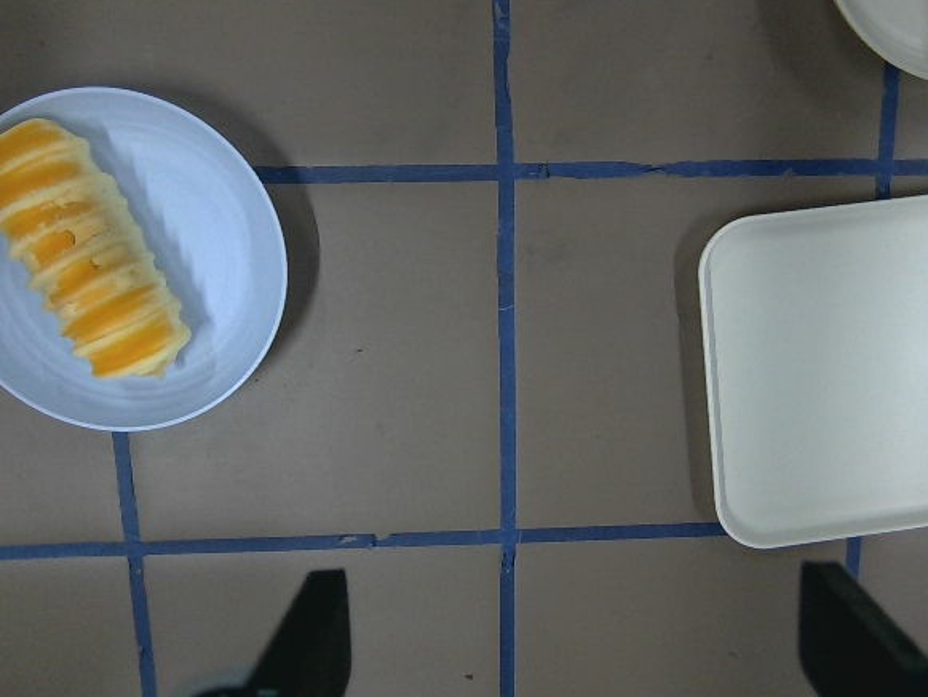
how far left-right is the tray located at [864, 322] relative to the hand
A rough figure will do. Right: 21 cm.
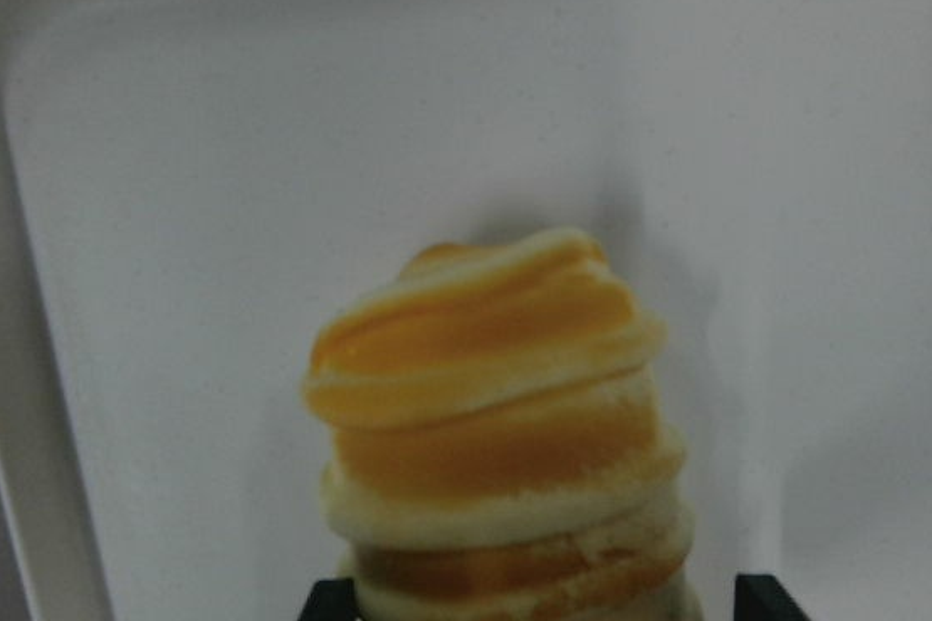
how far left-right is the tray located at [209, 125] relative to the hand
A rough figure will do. Left: 7 cm.
